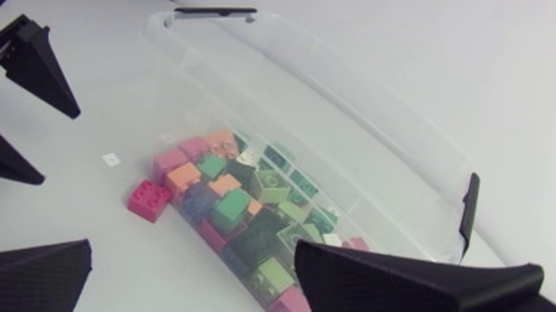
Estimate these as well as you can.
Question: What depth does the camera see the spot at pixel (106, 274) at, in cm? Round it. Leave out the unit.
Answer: 25

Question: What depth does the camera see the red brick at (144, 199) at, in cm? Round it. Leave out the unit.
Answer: 30

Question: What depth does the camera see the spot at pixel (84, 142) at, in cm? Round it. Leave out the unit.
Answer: 34

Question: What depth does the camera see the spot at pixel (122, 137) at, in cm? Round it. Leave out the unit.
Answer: 37

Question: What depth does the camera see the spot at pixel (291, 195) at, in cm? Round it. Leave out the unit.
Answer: 21

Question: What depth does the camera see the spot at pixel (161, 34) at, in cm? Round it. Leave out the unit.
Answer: 22

